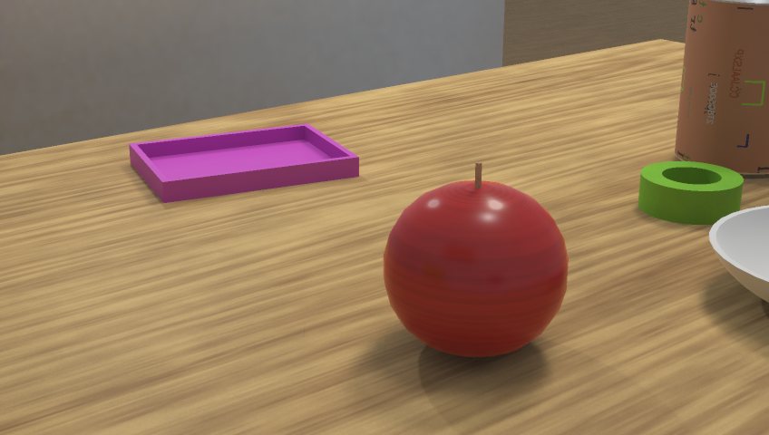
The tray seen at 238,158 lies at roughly 68.4 cm from the camera.
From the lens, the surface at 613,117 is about 79.5 cm away.
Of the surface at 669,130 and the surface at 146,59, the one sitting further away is the surface at 146,59.
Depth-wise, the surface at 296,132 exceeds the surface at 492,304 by 32.2 cm.
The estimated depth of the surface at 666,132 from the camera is 75.5 cm.
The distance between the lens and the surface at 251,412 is 39.3 cm.
